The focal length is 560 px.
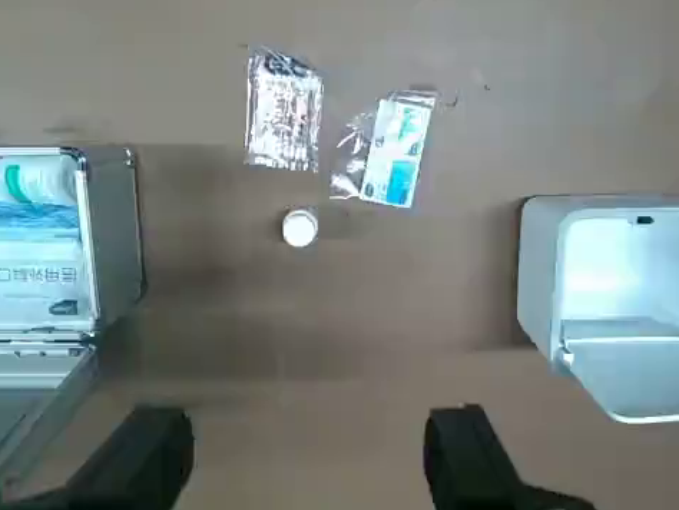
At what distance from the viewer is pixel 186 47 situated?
0.53 meters

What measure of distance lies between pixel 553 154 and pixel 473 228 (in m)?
0.11

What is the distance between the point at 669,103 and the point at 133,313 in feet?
1.92

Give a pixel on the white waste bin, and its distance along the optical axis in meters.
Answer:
(628, 298), 0.569 meters

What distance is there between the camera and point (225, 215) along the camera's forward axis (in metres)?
0.56

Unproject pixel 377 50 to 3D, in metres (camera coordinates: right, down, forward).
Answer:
(0.036, -0.195, 0.525)

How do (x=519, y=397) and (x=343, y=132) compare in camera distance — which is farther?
(x=519, y=397)

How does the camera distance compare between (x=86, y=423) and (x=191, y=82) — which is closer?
(x=191, y=82)

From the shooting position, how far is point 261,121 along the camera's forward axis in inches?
21.32

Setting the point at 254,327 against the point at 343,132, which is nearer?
the point at 343,132

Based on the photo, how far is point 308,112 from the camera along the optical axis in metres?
0.54

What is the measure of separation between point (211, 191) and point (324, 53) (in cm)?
17.5

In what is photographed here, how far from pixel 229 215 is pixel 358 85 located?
183 millimetres

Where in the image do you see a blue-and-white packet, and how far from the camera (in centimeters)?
[391, 152], 54.8 centimeters

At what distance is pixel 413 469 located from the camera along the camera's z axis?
0.63m

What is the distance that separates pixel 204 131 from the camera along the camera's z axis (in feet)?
1.79

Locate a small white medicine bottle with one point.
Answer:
(301, 228)

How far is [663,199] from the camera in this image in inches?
19.89

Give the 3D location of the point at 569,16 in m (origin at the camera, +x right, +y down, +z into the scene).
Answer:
(0.218, -0.227, 0.516)

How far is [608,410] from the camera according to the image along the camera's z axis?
389mm
